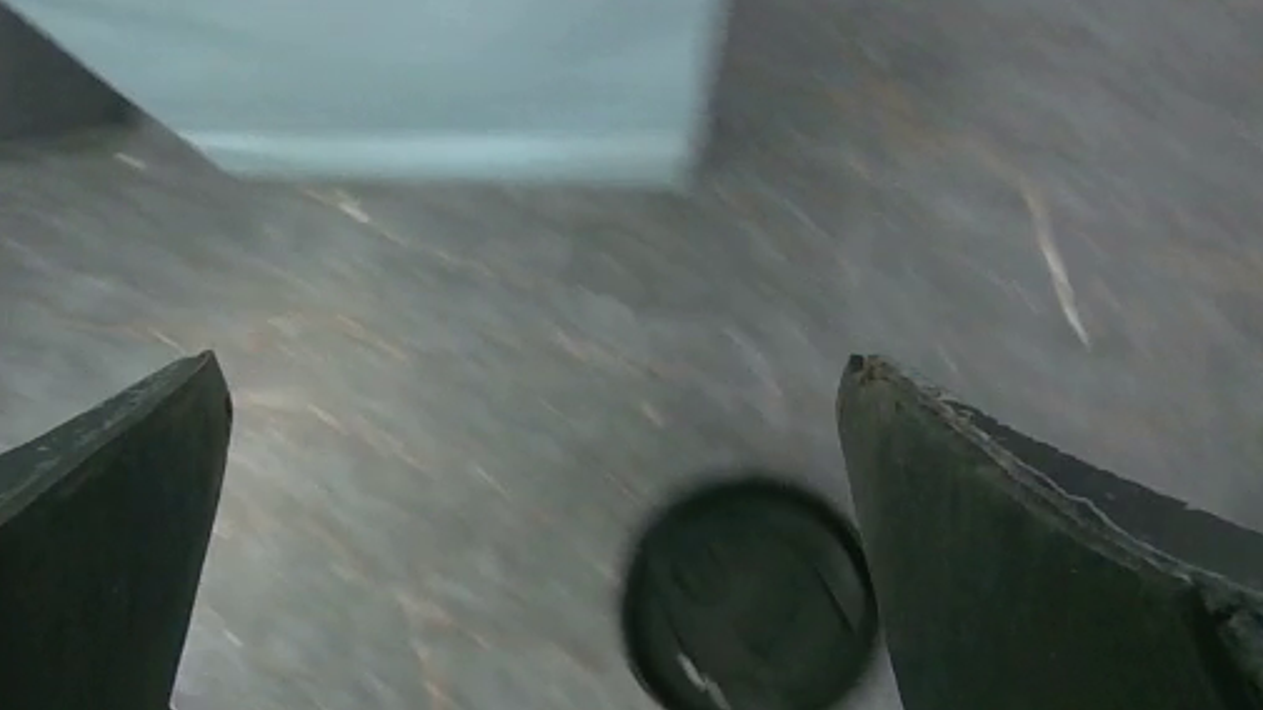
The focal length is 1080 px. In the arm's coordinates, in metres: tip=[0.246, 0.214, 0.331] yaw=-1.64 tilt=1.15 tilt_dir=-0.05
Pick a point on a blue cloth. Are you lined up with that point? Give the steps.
Blue cloth: pixel (463, 38)
Going straight down, the gripper lands at: (582, 490)
Offset right in the image ≈ -0.029 m
Offset up in the image ≈ 0.121 m
Image right, in the arm's axes = (cos(yaw), sin(yaw)) = (cos(-1.64), sin(-1.64)) = (-0.069, -0.998)
Image up, in the arm's axes = (-sin(yaw), cos(yaw)) = (0.998, -0.069)
Move = offset right · image right + offset up · image up = -0.029 · (-0.069, -0.998) + 0.121 · (0.998, -0.069) = (0.123, 0.021) m
Goal = tip + move = (0.246, 0.214) + (0.123, 0.021) = (0.369, 0.235) m
Length of the move = √(0.123² + 0.021²) = 0.125 m
Lined up (within 0.02 m)? 0.125 ≥ 0.02, so no
